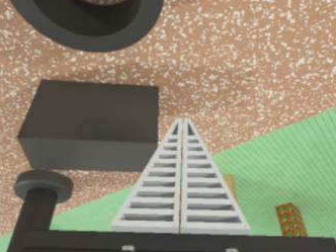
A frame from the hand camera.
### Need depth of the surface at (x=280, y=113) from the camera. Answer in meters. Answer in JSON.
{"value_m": 0.37}

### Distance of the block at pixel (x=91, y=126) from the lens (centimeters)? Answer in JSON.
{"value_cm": 29}

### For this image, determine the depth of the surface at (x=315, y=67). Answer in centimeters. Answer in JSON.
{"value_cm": 31}

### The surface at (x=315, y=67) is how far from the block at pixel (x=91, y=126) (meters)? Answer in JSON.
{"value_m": 0.25}

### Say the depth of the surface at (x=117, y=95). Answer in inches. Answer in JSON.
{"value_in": 12}

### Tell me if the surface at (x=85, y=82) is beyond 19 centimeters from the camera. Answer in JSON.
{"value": true}

